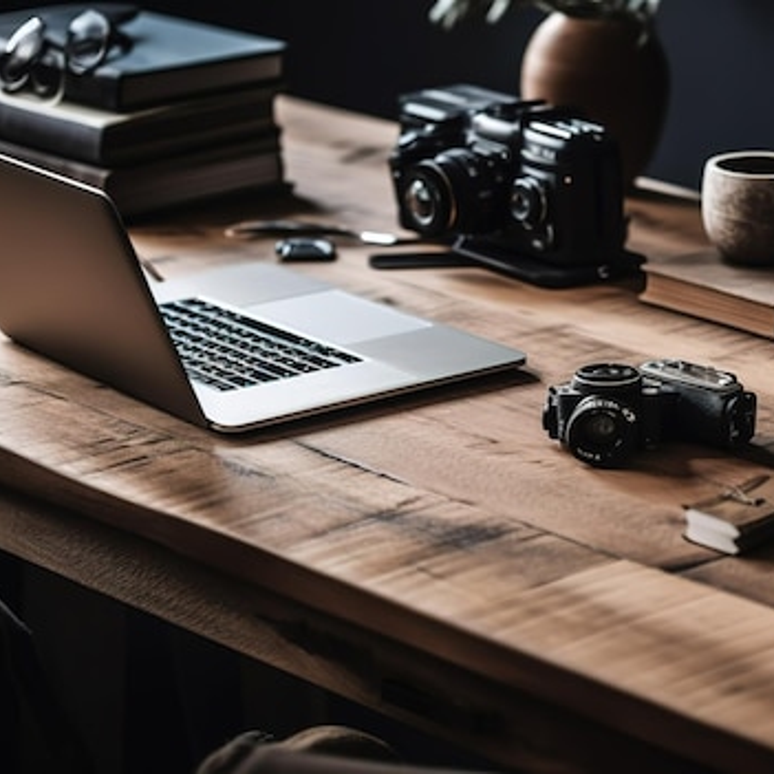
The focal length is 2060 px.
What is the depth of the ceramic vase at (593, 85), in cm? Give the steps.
Endpoints: (628, 19), (628, 185)
True size ≈ 18.6 cm
Size in pixels = 185 - 19 = 166 px
Distance from the camera = focal length * true size / size in pixels = 2060 * 18.6 / 166 = 230.8 cm
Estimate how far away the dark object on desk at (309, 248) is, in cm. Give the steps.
Endpoints: (274, 250), (337, 249)
True size ≈ 6.5 cm
Size in pixels = sqrt((337 - 274)^2 + (250 - 249)^2) = 63 px
Distance from the camera = focal length * true size / size in pixels = 2060 * 6.5 / 63 = 212.5 cm
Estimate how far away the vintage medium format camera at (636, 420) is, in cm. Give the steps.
Endpoints: (542, 425), (756, 394)
True size ≈ 16.7 cm
Size in pixels = sqrt((756 - 542)^2 + (425 - 394)^2) = 216 px
Distance from the camera = focal length * true size / size in pixels = 2060 * 16.7 / 216 = 159.3 cm
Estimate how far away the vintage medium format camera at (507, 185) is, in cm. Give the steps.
Endpoints: (372, 260), (643, 258)
True size ≈ 27.0 cm
Size in pixels = sqrt((643 - 372)^2 + (260 - 258)^2) = 271 px
Distance from the camera = focal length * true size / size in pixels = 2060 * 27.0 / 271 = 205.2 cm
